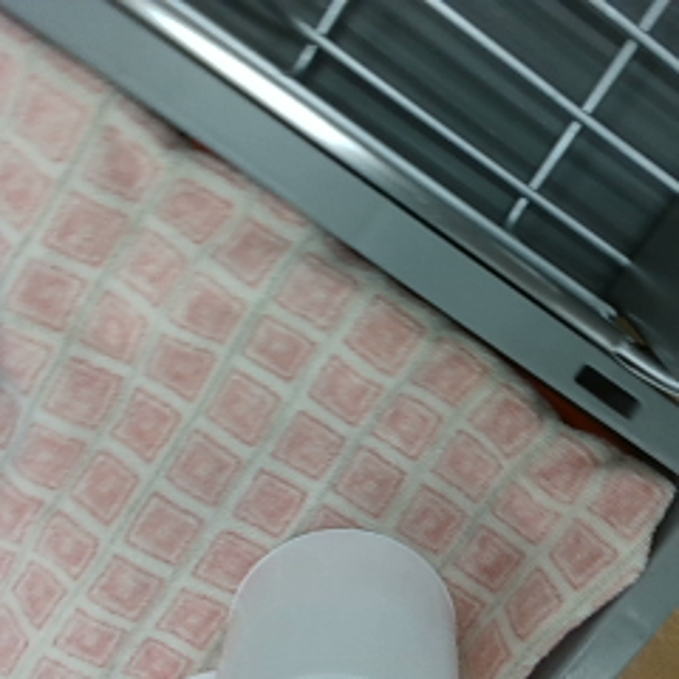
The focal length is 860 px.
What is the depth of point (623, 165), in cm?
30.3
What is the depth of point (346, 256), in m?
0.249
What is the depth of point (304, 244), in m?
0.245
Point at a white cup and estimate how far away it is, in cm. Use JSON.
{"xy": [343, 604], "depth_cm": 23.2}
